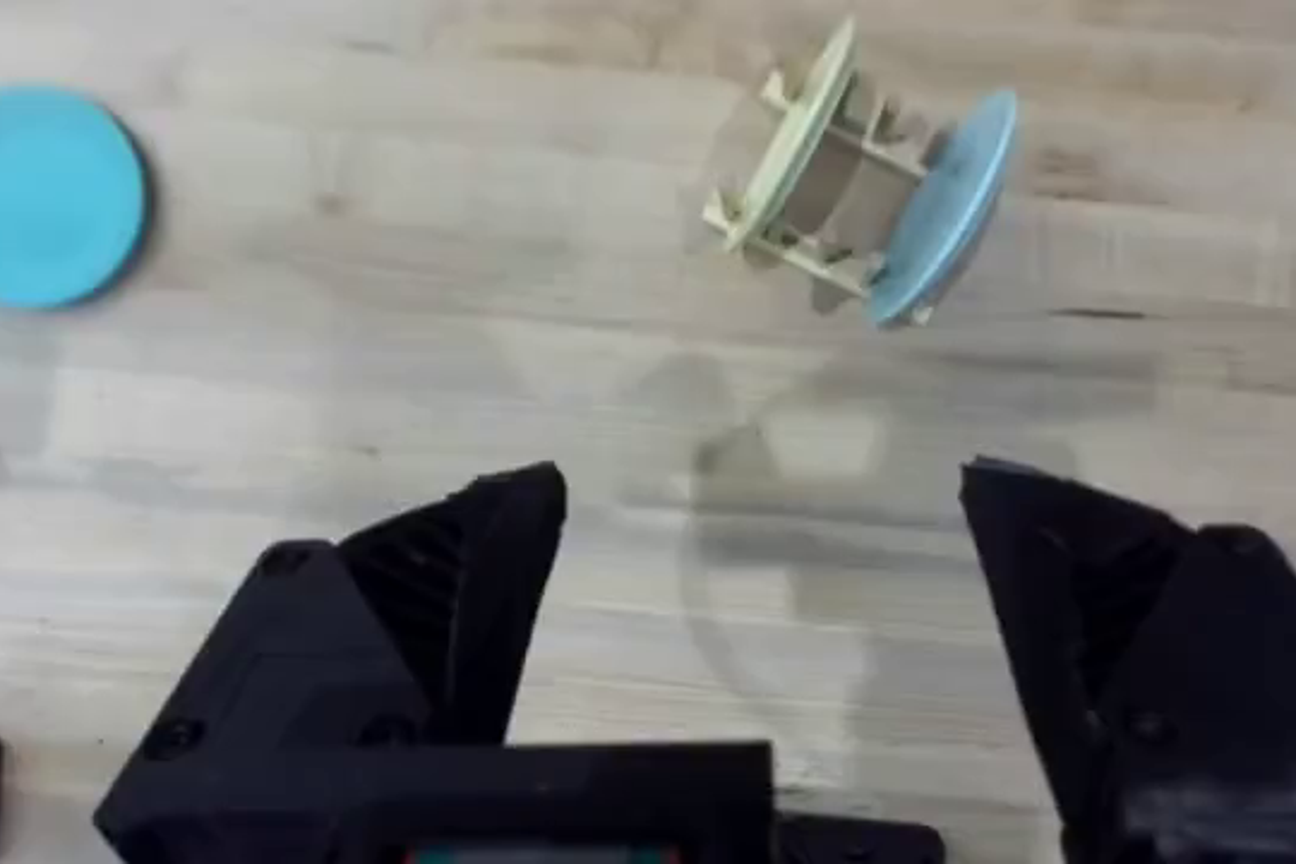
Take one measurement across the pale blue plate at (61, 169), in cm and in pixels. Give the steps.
Real size ~ 10.9 cm
Opposite edges: (62, 92), (62, 303)
Size in pixels = 303 - 92 = 211 px
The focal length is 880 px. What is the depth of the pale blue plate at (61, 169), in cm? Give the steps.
Distance = focal length * real size / size in pixels = 880 * 10.9 / 211 = 45.5 cm
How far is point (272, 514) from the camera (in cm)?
45.9
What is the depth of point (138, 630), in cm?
46.0
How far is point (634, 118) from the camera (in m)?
0.46
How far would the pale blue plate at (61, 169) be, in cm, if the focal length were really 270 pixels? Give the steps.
Distance = focal length * real size / size in pixels = 270 * 10.9 / 211 = 13.9 cm
